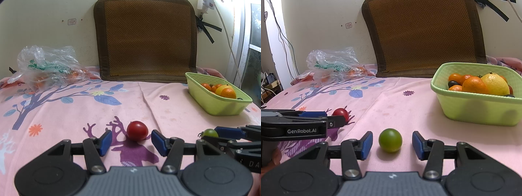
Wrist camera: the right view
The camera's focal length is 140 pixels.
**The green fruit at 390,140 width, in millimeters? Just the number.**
28

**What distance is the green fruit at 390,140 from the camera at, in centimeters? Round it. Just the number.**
15

